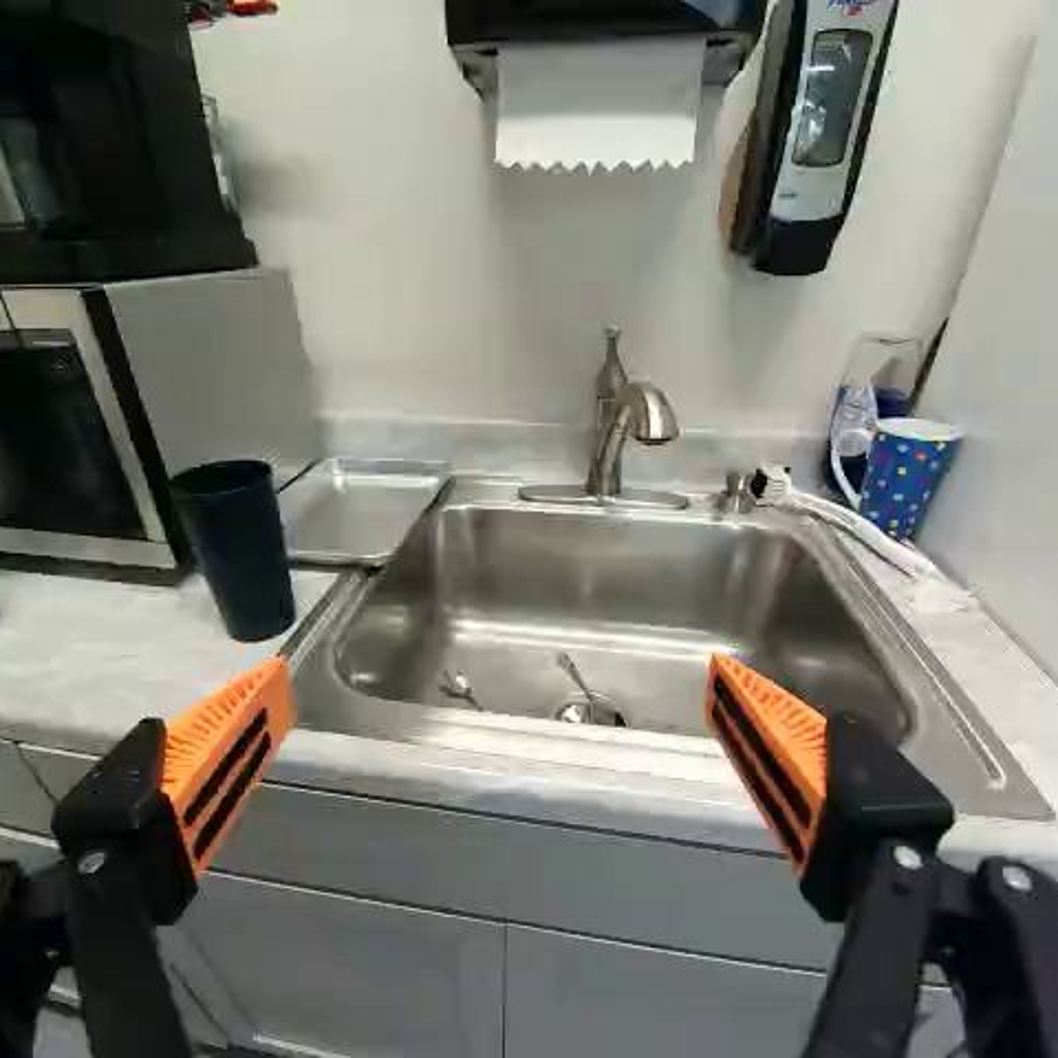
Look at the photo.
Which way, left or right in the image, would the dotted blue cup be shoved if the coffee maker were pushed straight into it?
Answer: Right.
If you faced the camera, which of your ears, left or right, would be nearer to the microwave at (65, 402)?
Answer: Right.
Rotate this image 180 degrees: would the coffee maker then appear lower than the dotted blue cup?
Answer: Yes.
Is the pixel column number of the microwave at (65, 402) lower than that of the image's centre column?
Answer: Yes.
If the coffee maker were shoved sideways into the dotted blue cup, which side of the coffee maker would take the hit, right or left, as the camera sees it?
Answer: Right.
